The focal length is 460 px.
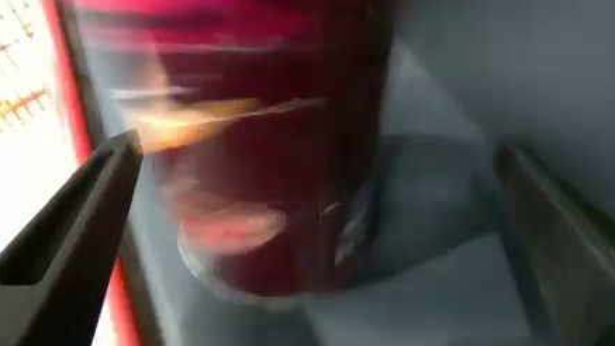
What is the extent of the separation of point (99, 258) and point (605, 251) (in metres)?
0.10

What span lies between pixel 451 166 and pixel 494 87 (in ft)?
0.17

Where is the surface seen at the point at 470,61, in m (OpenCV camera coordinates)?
(0.080, -0.056, 0.231)

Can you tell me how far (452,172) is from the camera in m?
0.20

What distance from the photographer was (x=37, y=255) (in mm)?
82

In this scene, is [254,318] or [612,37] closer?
[254,318]

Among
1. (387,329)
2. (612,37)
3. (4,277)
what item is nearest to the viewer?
(4,277)

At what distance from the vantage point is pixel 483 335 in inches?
6.46

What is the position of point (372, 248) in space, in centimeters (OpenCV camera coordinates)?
(2.4, 2.9, 18.1)

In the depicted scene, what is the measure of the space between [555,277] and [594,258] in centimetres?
1.5

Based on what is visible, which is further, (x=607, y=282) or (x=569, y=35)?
(x=569, y=35)

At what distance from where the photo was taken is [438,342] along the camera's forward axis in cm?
16.3

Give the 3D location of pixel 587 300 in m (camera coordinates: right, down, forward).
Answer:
(0.052, 0.024, 0.088)

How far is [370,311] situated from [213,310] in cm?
5.7

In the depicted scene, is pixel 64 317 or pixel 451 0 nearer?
pixel 64 317

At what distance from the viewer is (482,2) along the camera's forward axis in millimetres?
256

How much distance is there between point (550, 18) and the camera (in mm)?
245

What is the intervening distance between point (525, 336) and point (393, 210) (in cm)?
6.3

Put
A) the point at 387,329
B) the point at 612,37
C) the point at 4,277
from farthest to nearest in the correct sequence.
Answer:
the point at 612,37 → the point at 387,329 → the point at 4,277

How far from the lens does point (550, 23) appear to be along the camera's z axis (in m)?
0.24

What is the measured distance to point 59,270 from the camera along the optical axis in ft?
0.25

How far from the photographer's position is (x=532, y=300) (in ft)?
0.55
